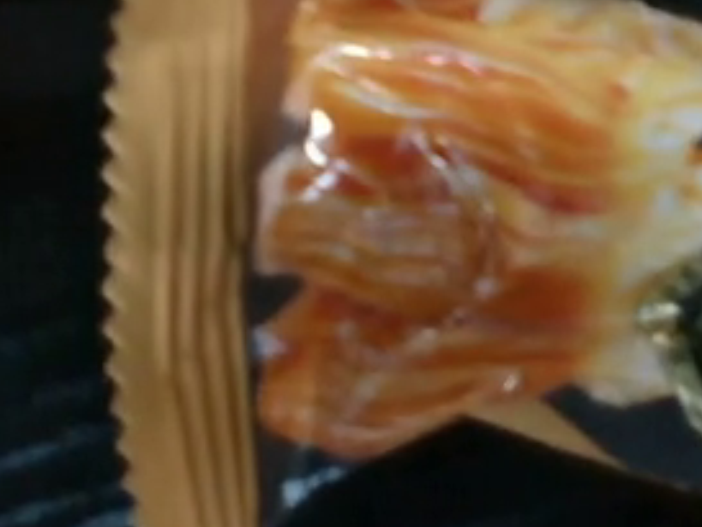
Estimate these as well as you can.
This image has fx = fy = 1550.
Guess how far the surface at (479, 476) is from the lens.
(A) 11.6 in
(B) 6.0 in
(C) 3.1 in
(B)
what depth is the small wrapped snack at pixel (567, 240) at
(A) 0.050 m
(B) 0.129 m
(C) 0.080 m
(B)
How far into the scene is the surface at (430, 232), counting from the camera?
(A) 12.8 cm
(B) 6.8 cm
(A)
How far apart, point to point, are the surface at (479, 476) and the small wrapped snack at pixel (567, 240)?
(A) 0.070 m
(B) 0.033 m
(B)
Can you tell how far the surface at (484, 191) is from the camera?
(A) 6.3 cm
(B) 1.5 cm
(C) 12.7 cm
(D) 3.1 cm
(C)
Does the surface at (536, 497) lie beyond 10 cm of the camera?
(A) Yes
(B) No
(A)
